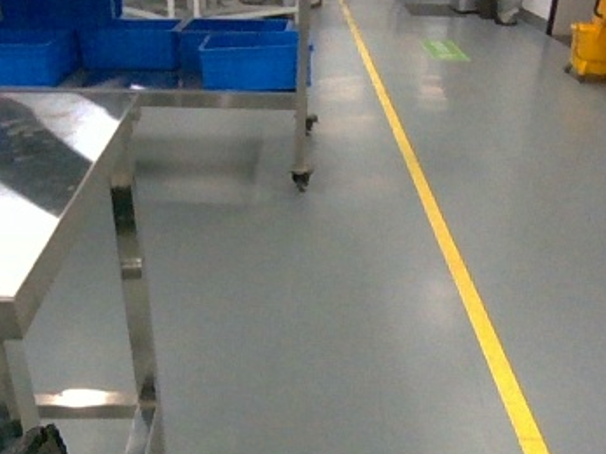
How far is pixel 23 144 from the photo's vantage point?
2.896 feet

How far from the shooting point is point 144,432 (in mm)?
1256

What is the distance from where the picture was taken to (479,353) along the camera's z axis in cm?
185.1

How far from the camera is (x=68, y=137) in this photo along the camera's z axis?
2.979 ft

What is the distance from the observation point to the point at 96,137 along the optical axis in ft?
2.984

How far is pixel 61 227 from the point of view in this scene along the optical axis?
0.668 metres

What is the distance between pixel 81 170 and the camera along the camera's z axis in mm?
800

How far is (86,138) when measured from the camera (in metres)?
0.902
